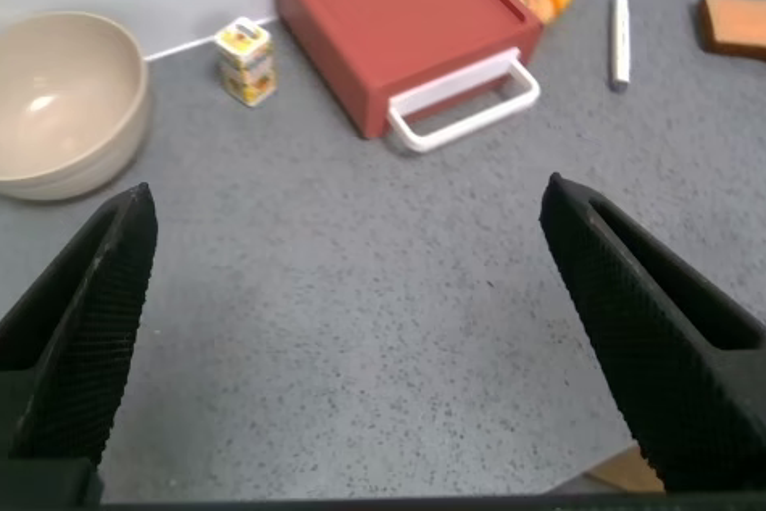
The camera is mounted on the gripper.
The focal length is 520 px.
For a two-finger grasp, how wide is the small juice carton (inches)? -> 2.1 inches
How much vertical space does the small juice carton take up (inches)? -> 3.1 inches
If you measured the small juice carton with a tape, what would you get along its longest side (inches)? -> 3.5 inches
